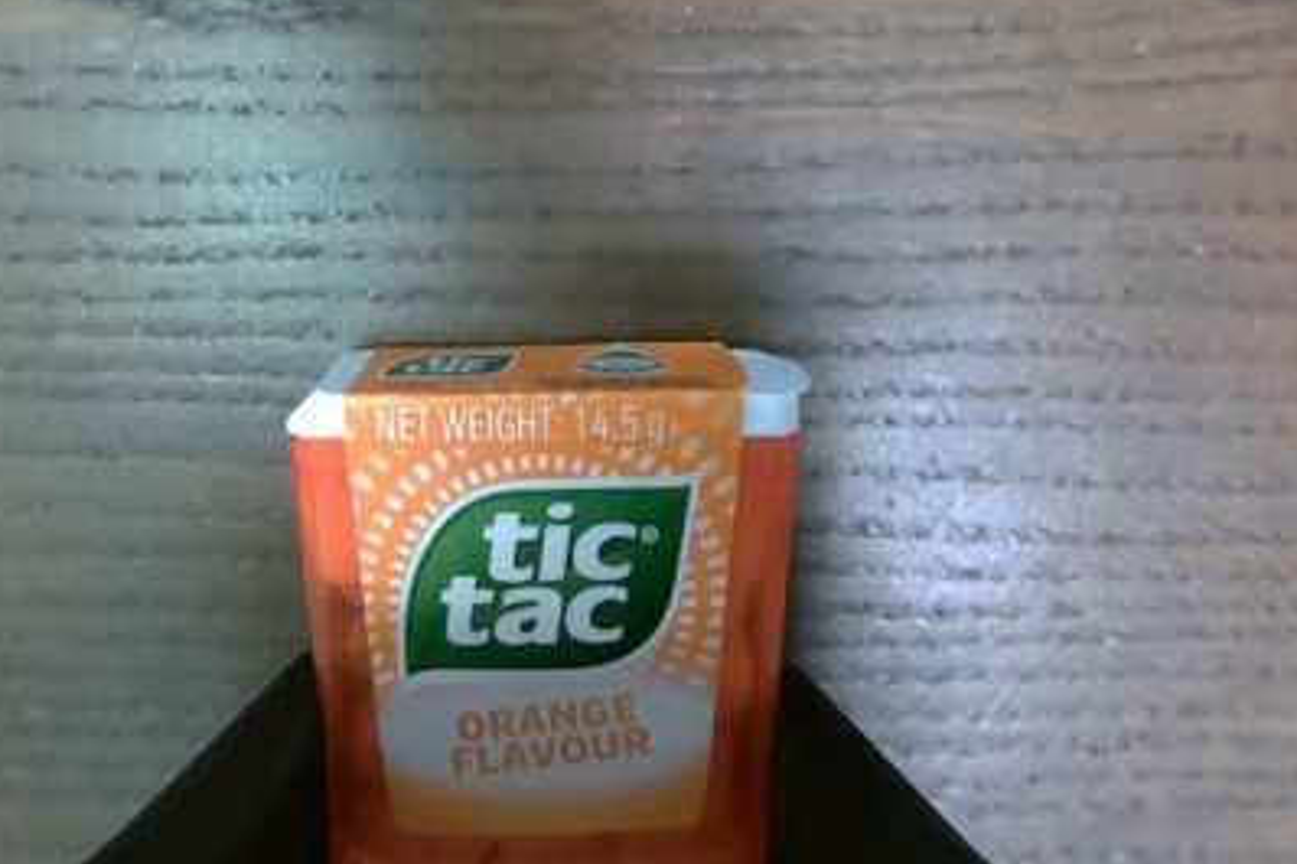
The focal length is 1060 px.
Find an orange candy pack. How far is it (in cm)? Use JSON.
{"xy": [545, 490], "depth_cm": 7.3}
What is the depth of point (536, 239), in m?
0.093
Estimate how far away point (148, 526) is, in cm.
9.7
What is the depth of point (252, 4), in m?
0.089
